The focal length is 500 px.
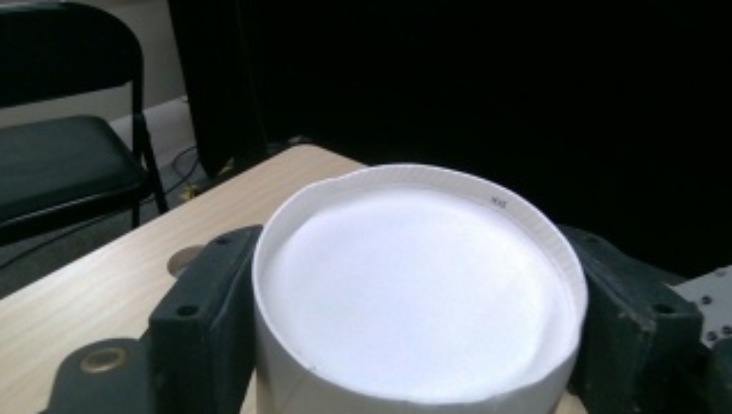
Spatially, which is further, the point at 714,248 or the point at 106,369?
the point at 714,248

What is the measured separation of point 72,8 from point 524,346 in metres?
0.964

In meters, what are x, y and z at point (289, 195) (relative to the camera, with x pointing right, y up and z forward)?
(-0.085, 0.012, 0.547)

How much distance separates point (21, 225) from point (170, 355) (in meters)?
1.017

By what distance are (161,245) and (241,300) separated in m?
0.417

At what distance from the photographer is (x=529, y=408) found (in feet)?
0.232

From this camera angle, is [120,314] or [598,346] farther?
[120,314]

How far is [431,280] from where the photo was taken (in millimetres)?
85

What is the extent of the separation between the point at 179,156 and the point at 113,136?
0.753 meters

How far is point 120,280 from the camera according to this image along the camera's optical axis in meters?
0.419

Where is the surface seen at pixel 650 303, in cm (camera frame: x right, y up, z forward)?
(4.2, -1.4, 7.3)

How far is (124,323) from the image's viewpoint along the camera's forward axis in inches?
14.95

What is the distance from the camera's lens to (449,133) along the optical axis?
0.999 metres

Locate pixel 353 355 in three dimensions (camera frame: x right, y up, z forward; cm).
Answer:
(-0.2, -2.3, 7.4)

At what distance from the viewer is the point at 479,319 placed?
0.079 metres

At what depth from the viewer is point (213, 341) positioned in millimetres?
70

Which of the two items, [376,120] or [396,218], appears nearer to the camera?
[396,218]

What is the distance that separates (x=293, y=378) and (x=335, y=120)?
114.2cm

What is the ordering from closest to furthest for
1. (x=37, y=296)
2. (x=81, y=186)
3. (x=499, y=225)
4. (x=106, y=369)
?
(x=106, y=369) < (x=499, y=225) < (x=37, y=296) < (x=81, y=186)

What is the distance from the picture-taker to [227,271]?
82 mm

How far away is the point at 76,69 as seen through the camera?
2.829 feet

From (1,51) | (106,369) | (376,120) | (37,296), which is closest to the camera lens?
(106,369)
